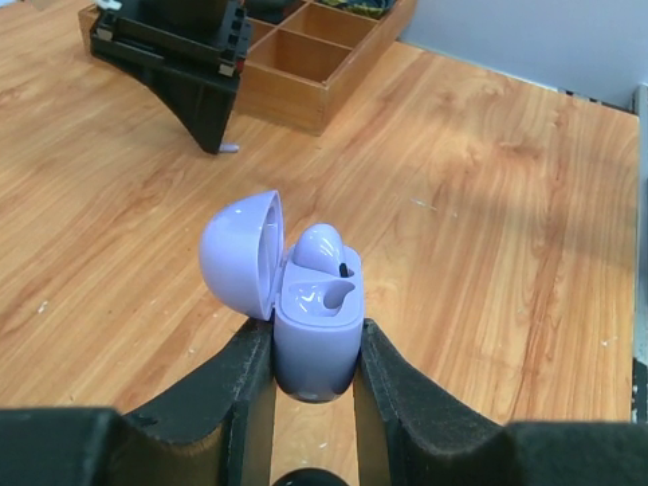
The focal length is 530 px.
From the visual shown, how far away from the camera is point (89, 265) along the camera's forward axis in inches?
13.65

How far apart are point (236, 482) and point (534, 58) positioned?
2.457 ft

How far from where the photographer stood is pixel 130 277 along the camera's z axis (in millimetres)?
344

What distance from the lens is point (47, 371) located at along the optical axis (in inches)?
11.37

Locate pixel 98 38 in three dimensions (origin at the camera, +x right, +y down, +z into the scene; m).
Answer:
(-0.146, -0.132, 0.339)

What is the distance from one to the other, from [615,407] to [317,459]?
0.620 ft

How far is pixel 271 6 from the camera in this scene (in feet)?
1.760

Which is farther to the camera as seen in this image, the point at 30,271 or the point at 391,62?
the point at 391,62

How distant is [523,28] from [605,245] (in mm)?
380

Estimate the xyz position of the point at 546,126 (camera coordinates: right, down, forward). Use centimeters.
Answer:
(23.6, -12.3, 55.9)

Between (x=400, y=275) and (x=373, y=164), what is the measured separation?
0.133 metres

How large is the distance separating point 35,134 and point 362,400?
434 mm

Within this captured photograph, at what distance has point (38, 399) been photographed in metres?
0.276

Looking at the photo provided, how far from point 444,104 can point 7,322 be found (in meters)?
0.454

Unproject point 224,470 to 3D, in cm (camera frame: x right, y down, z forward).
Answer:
(-1.3, 2.9, 6.6)

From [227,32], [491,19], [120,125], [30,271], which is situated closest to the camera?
[30,271]

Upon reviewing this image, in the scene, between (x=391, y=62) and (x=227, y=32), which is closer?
(x=227, y=32)

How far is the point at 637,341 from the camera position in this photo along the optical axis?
36.0cm

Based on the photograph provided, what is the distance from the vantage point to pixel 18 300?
320 mm

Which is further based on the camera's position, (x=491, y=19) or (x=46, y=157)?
(x=491, y=19)

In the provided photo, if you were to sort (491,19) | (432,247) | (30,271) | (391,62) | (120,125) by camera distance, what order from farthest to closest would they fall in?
(491,19) → (391,62) → (120,125) → (432,247) → (30,271)

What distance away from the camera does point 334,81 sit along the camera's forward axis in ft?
1.556

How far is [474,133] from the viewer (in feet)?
1.734
